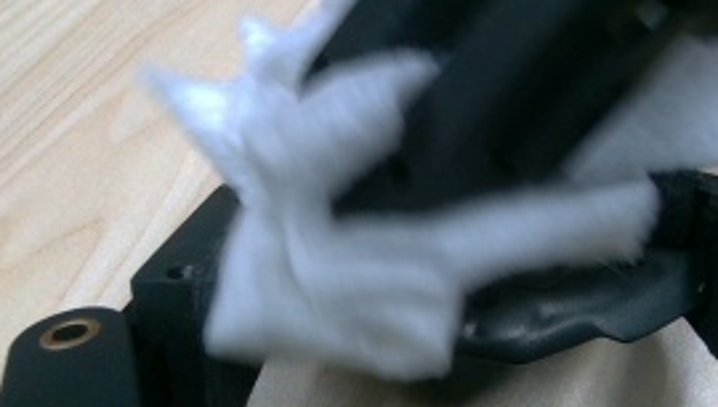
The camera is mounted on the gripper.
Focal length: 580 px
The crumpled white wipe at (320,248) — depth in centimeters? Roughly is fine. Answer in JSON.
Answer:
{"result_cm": 7}
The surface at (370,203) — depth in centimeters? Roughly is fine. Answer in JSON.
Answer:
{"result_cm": 7}
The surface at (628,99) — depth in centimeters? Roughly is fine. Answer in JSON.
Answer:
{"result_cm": 6}
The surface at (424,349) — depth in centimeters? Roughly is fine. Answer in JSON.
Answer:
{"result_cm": 7}
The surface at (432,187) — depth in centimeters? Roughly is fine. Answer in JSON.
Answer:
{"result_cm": 6}
